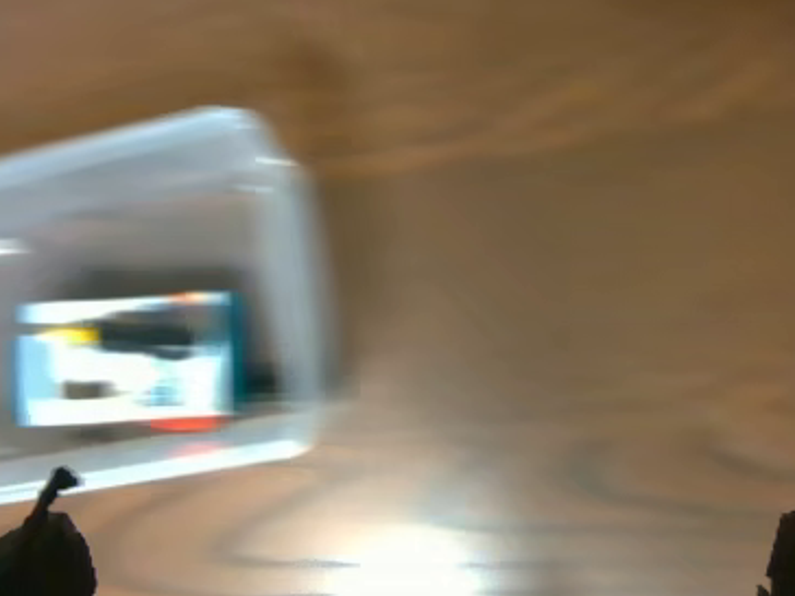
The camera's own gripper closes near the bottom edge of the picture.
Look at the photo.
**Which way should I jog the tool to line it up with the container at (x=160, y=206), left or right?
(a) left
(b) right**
(a)

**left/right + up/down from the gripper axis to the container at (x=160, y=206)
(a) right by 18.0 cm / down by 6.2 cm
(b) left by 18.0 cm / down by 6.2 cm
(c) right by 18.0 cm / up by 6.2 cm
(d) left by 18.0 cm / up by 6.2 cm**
(b)

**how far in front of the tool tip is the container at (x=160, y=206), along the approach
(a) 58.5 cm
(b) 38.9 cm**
(b)

